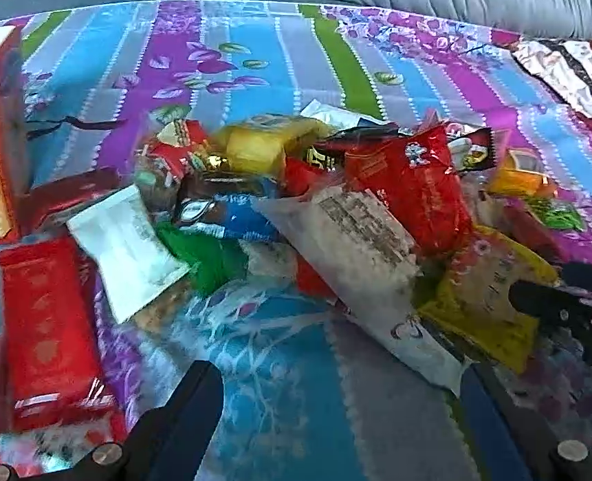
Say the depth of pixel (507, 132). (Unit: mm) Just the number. 478
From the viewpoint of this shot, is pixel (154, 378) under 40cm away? yes
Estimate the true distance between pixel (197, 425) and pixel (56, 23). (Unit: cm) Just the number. 72.0
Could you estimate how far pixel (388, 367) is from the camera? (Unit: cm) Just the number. 23.7
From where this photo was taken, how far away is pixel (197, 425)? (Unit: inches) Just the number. 3.7
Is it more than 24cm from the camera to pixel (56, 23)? yes
